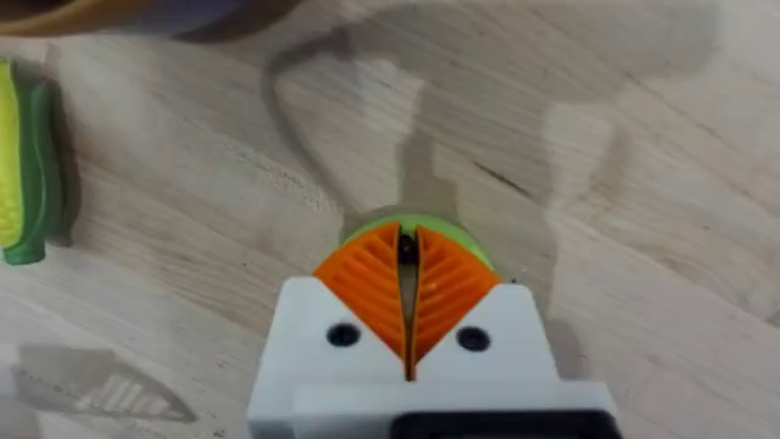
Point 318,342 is 11.6cm above the table.
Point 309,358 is 12.1cm above the table.
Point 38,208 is 2.3cm above the table.
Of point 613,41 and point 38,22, point 38,22 is higher.
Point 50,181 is 1.5cm above the table.
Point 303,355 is 12.1cm above the table.
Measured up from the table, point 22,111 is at 1.9cm.
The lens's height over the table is 21.1cm.
